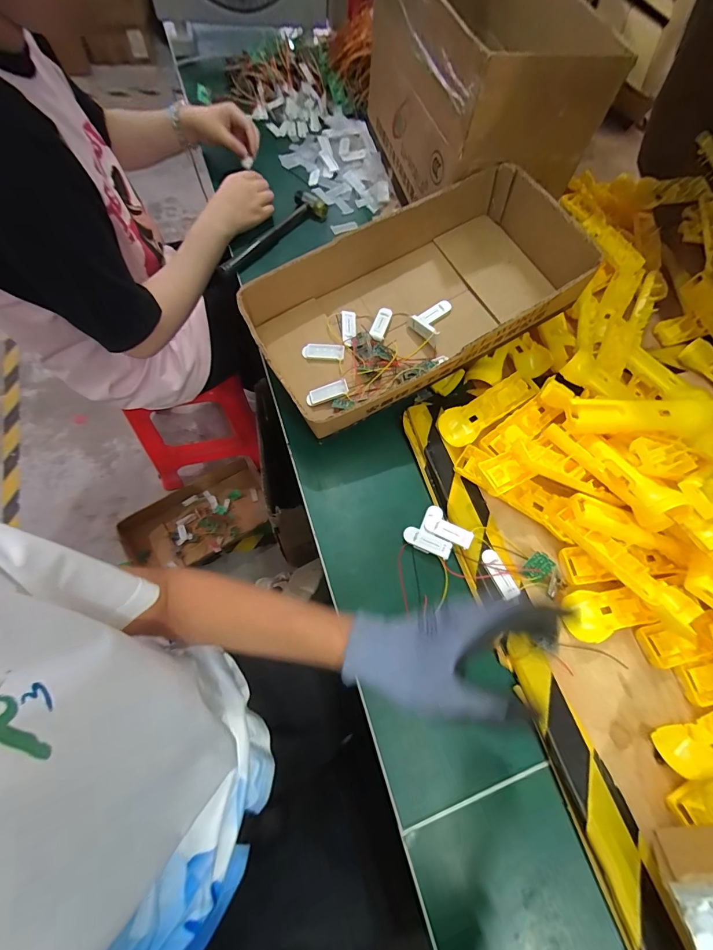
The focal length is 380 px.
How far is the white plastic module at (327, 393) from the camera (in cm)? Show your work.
Opposite edges: (306, 401), (348, 386)
Physical size parallel to the image plane ~ 5.9 cm
Apparent size = sqrt((348 - 306)**2 + (401 - 386)**2) = 45 px
Distance from the camera = focal length * physical size / apparent size = 380 * 5.9 / 45 = 49.8 cm
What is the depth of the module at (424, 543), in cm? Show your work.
Opposite edges: (403, 531), (450, 554)
Physical size parallel to the image plane ~ 6.2 cm
Apparent size = sqrt((450 - 403)**2 + (554 - 531)**2) = 52 px
Distance from the camera = focal length * physical size / apparent size = 380 * 6.2 / 52 = 45.3 cm
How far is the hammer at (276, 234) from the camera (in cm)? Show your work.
Opposite edges: (229, 276), (316, 195)
Physical size parallel to the image plane ~ 20.2 cm
Apparent size = sqrt((316 - 229)**2 + (276 - 195)**2) = 119 px
Distance from the camera = focal length * physical size / apparent size = 380 * 20.2 / 119 = 64.5 cm
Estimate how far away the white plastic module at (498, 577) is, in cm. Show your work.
Opposite edges: (484, 550), (514, 598)
Physical size parallel to the image plane ~ 6.3 cm
Apparent size = sqrt((514 - 484)**2 + (598 - 550)**2) = 57 px
Distance from the camera = focal length * physical size / apparent size = 380 * 6.3 / 57 = 42.0 cm
